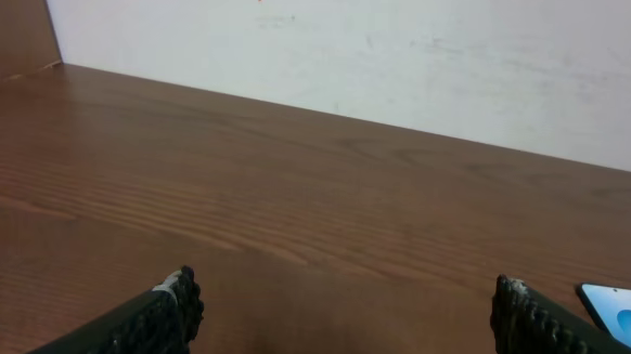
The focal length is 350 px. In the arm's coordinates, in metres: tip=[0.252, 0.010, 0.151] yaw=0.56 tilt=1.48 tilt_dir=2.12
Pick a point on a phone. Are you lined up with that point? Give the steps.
Phone: at (625, 310)
Going straight down, the gripper lands: below the image
Gap right in the image ≈ 0.280 m
Gap up in the image ≈ 0.145 m
Image right, in the arm's axes = (cos(yaw), sin(yaw)) = (cos(0.56), sin(0.56)) = (0.847, 0.531)
Image up, in the arm's axes = (-sin(yaw), cos(yaw)) = (-0.531, 0.847)
Move = gap right * image right + gap up * image up = 0.280 * (0.847, 0.531) + 0.145 * (-0.531, 0.847) = (0.160, 0.271) m
Target = tip + move = (0.252, 0.010) + (0.160, 0.271) = (0.412, 0.281) m
Distance to move = sqrt(0.160^2 + 0.271^2) = 0.315 m
Lined up (within 0.02 m)? 0.315 >= 0.02, so no
